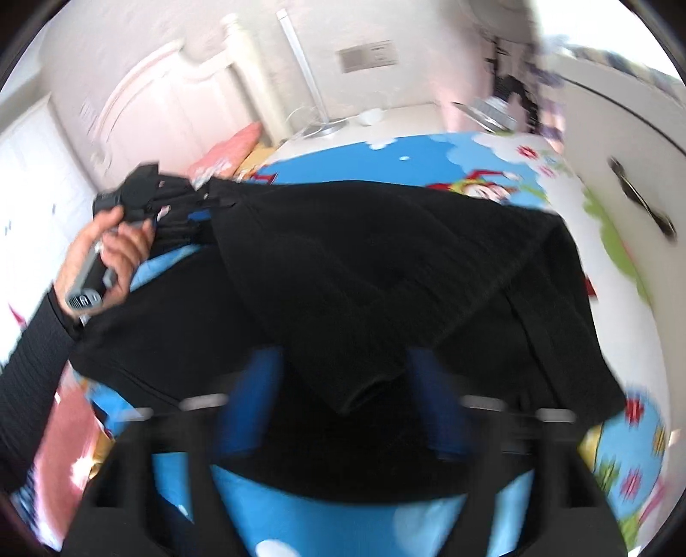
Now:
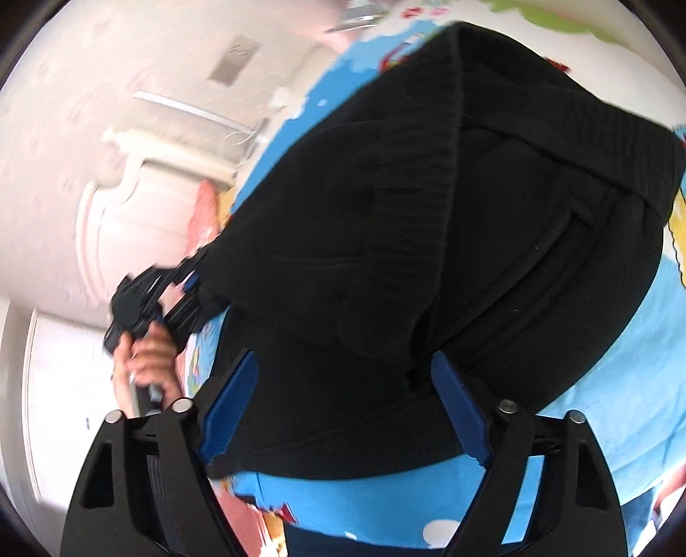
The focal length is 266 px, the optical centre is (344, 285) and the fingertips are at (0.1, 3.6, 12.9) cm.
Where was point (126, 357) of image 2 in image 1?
[106, 228]
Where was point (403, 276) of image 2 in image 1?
[380, 343]
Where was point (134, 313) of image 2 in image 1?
[140, 200]
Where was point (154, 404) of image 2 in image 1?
[102, 287]
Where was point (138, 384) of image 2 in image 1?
[101, 260]
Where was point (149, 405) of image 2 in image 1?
[97, 284]
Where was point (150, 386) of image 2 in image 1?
[109, 269]
